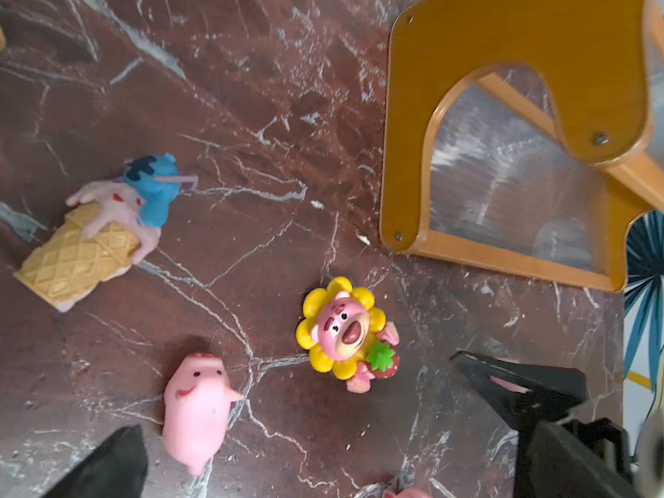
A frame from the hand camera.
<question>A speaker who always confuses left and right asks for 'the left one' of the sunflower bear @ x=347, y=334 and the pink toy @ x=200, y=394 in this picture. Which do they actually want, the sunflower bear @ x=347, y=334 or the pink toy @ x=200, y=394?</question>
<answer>the sunflower bear</answer>
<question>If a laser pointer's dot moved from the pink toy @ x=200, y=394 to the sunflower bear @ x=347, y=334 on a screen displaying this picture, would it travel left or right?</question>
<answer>right</answer>
